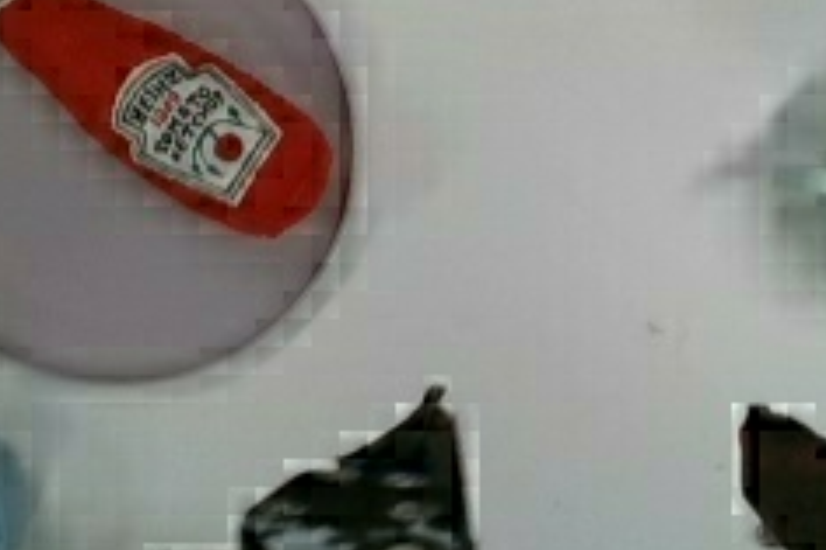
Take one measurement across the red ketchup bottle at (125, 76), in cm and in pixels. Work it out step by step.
True size ~ 6.4 cm
Edge pixels: (88, 133), (160, 25)
Size in pixels = sqrt((160 - 88)**2 + (133 - 25)**2) = 130 px
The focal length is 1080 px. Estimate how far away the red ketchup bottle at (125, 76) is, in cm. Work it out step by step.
Depth = focal length * true size / size in pixels = 1080 * 6.4 / 130 = 53.2 cm
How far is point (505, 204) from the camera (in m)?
0.58
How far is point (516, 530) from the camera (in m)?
0.58
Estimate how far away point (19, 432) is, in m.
0.57
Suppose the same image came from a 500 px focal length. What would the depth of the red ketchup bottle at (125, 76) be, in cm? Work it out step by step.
Depth = focal length * true size / size in pixels = 500 * 6.4 / 130 = 24.6 cm
